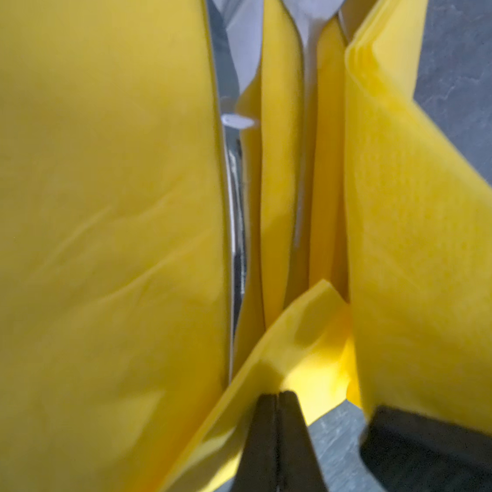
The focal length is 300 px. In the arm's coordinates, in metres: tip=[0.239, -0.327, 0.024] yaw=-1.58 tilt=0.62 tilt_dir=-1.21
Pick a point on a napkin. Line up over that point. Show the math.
Napkin: at (27, 212)
Where the gripper would land: (254, 396)
Error right in the picture ≈ -0.051 m
Error up in the picture ≈ 0.064 m
Picture right, in the arm's axes = (cos(yaw), sin(yaw)) = (cos(-1.58), sin(-1.58)) = (-0.009, -1.000)
Picture up, in the arm's axes = (-sin(yaw), cos(yaw)) = (1.000, -0.009)
Move = error right * picture right + error up * picture up = -0.051 * (-0.009, -1.000) + 0.064 * (1.000, -0.009) = (0.064, 0.050) m
Goal = tip + move = (0.239, -0.327) + (0.064, 0.050) = (0.303, -0.277) m
Distance to move = sqrt(0.064^2 + 0.050^2) = 0.081 m
Lined up to begin with (within 0.02 m)? 0.081 >= 0.02, so no
